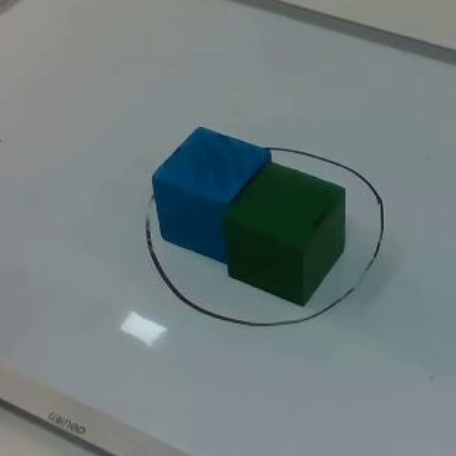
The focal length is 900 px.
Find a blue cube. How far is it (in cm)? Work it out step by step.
Location: (204, 185)
Edges: (178, 244), (226, 136)
Size in pixels = sqrt((226 - 178)^2 + (244 - 136)^2) = 118 px
True size ≈ 6.7 cm
Depth = focal length * true size / size in pixels = 900 * 6.7 / 118 = 51.1 cm
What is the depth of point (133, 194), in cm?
56.2
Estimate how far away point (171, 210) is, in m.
0.499
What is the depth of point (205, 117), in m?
0.611
